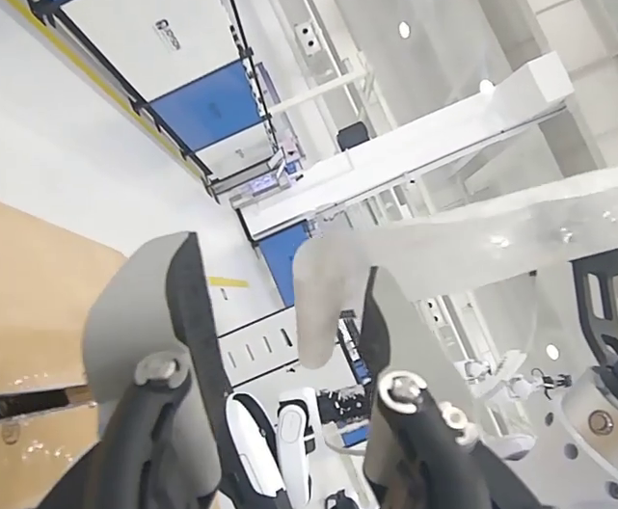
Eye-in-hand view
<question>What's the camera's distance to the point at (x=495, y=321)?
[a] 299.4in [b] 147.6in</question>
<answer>[a] 299.4in</answer>
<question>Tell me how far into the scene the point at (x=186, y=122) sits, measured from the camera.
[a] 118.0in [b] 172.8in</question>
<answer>[b] 172.8in</answer>
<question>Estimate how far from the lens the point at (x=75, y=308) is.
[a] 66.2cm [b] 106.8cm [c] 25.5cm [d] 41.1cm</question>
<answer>[c] 25.5cm</answer>
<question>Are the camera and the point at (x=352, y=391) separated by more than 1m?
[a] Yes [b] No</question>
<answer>[a] Yes</answer>
